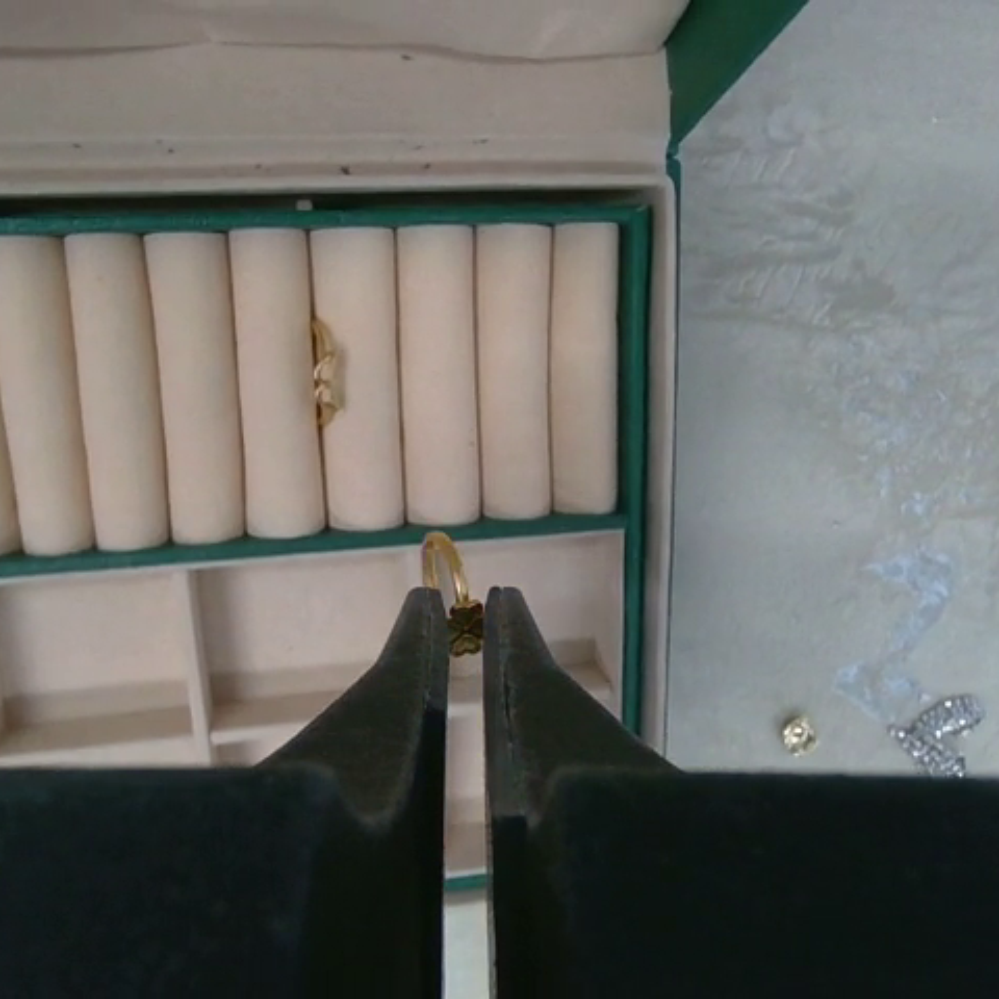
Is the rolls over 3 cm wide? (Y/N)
N.
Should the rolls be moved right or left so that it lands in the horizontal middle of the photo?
Right.
